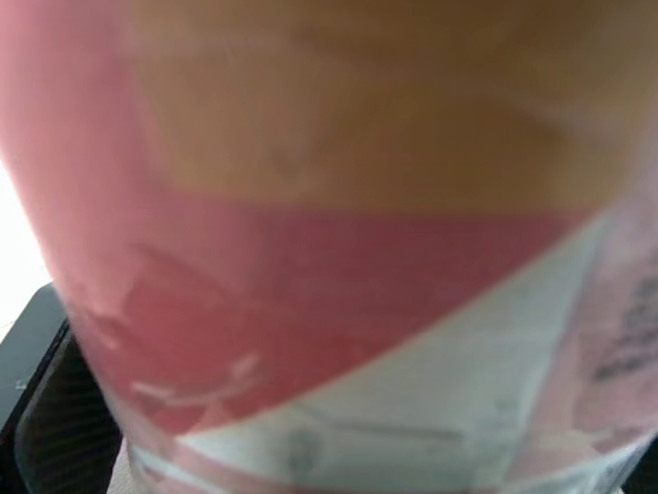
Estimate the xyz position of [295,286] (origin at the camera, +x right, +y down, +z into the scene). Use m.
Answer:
(-0.003, 0.003, 0.047)

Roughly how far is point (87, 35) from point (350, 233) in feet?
0.091

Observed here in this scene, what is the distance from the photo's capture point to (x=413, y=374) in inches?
1.88

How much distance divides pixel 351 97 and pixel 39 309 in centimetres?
5.1

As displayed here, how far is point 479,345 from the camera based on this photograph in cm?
4.8

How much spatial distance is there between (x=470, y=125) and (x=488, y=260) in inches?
0.45

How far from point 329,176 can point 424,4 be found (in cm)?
1.4

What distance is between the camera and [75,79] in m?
0.047

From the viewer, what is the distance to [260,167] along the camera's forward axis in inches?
1.75

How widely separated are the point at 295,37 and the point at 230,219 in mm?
16

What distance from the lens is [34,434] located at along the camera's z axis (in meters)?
0.059

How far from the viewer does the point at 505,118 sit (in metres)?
0.043

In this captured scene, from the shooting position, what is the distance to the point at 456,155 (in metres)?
0.043

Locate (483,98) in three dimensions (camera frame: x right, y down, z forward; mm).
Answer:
(12, -11, 42)

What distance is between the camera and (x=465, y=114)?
0.139ft

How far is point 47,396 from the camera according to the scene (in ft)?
0.201

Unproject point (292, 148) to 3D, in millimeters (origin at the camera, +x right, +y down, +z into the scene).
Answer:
(-3, -8, 44)
